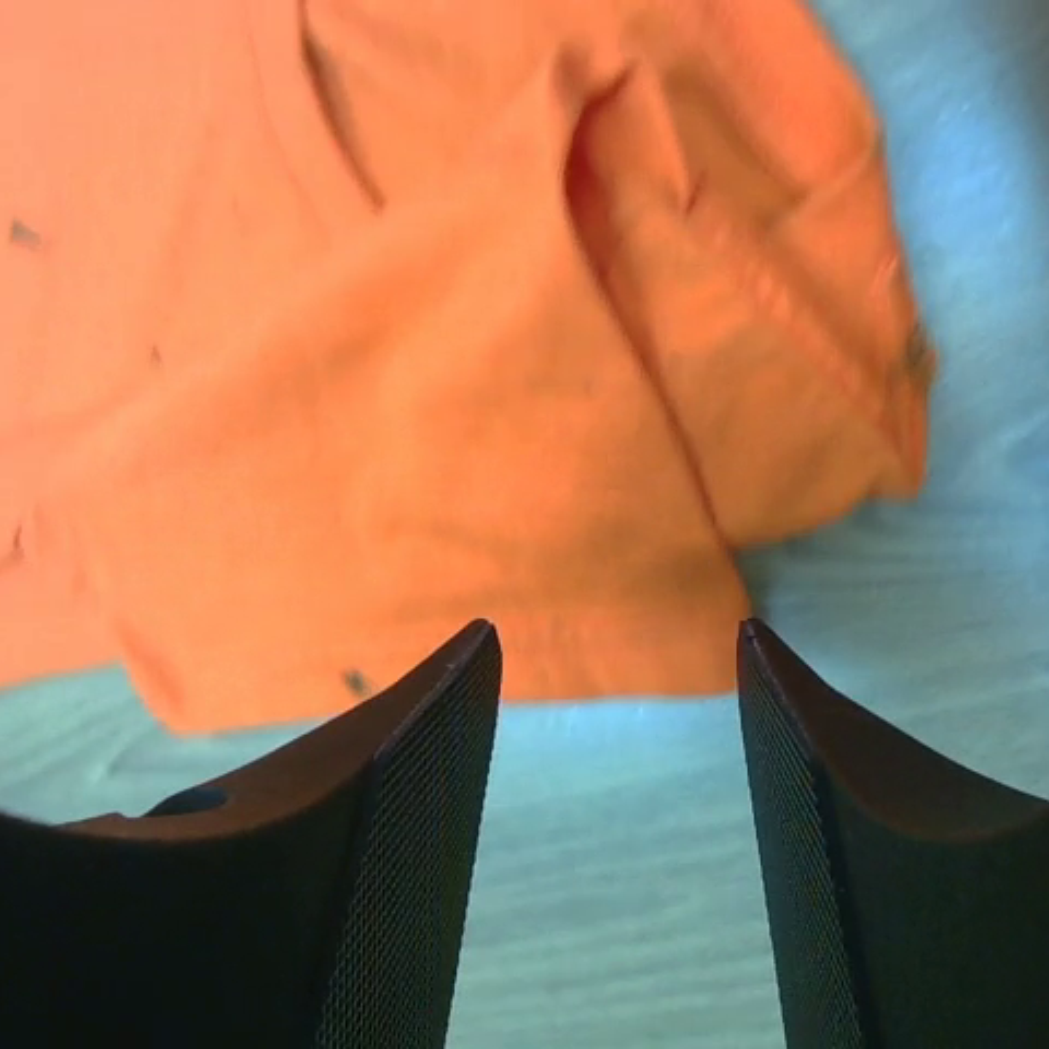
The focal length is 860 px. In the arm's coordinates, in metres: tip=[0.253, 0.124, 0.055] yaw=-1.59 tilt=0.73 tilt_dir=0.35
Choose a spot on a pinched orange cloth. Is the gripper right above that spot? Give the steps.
Pinched orange cloth: at (376, 322)
Where the gripper would land: (670, 591)
Error right in the image ≈ -0.063 m
Error up in the image ≈ 0.057 m
Image right, in the arm's axes = (cos(yaw), sin(yaw)) = (cos(-1.59), sin(-1.59)) = (-0.019, -1.000)
Image up, in the arm's axes = (-sin(yaw), cos(yaw)) = (1.000, -0.019)
Move = error right * image right + error up * image up = -0.063 * (-0.019, -1.000) + 0.057 * (1.000, -0.019) = (0.058, 0.062) m
Target = tip + move = (0.253, 0.124) + (0.058, 0.062) = (0.311, 0.186) m
Distance to move = sqrt(0.058^2 + 0.062^2) = 0.085 m
Lined up (within 0.02 m)? 0.085 >= 0.02, so no
